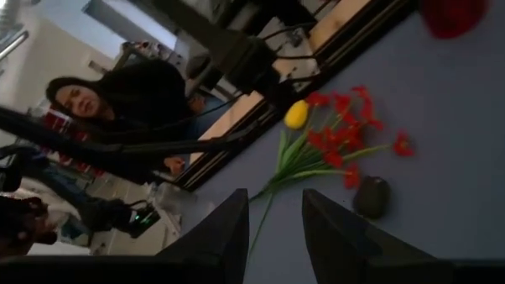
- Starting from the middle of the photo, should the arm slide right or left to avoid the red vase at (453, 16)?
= left
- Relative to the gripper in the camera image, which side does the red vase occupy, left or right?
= right
